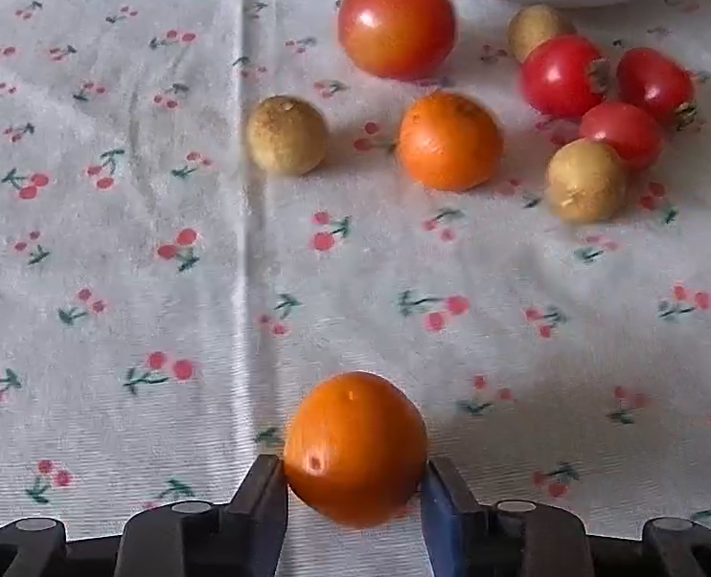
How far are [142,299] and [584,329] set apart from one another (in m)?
0.131

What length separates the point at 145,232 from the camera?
0.220 meters

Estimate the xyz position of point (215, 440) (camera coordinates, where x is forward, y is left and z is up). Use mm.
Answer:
(182, 37, -40)

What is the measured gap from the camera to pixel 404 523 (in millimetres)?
171

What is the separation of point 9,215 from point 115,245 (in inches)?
1.72

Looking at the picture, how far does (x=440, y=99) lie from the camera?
21.9 centimetres

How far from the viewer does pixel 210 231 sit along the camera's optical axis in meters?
0.221

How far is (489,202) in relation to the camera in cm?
23.0

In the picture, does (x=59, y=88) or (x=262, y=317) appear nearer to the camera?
(x=262, y=317)

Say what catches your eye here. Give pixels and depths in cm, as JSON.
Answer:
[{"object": "smooth orange", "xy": [355, 447], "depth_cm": 13.7}]

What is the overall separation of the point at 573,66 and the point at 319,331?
0.125 meters

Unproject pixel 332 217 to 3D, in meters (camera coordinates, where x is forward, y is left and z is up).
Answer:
(0.225, 0.007, 0.022)

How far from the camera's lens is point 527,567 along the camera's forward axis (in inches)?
3.35

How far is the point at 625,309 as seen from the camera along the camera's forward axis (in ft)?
0.684

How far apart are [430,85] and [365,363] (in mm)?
121

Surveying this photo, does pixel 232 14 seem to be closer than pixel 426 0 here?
No

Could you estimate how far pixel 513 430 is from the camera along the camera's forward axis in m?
0.186

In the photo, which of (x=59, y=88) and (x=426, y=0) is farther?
(x=59, y=88)
